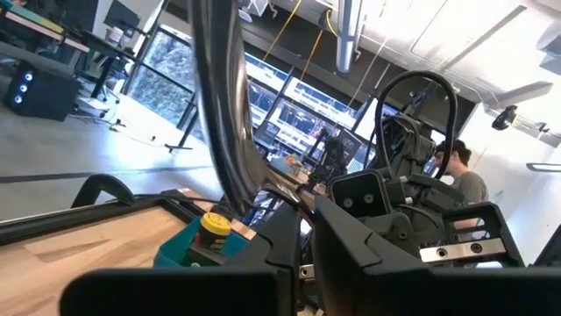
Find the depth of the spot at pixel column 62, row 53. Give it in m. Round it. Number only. 3.2
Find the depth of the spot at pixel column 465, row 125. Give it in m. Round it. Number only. 4.2
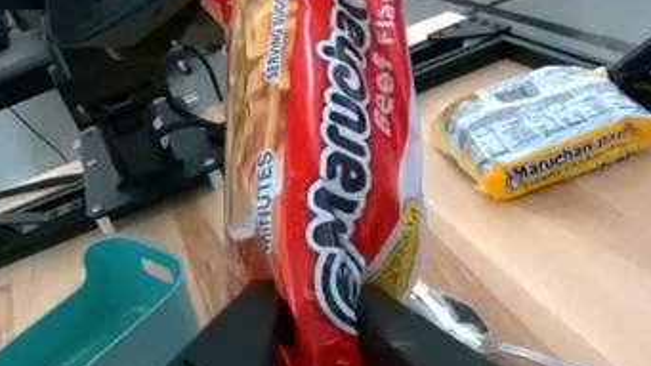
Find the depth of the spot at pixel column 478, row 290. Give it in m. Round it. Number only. 0.4
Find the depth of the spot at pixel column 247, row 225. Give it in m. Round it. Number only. 0.1
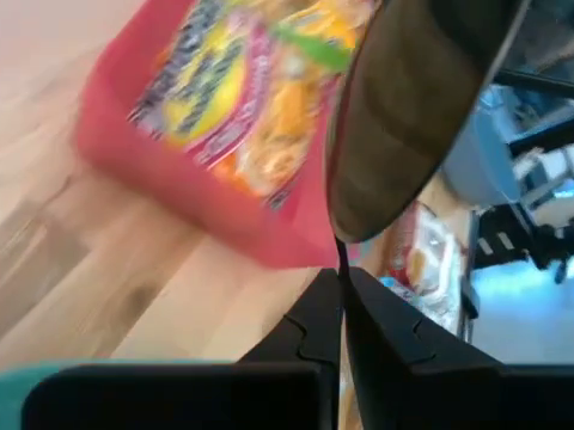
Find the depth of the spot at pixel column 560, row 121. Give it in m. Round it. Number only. 0.6
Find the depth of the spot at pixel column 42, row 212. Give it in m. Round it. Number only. 0.2
